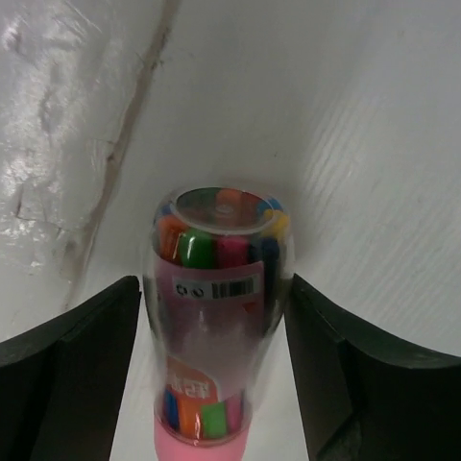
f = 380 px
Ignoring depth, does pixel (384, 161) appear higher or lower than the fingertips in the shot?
higher
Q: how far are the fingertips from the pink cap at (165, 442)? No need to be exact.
roughly 6 cm
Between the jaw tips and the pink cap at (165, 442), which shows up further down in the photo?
the pink cap at (165, 442)
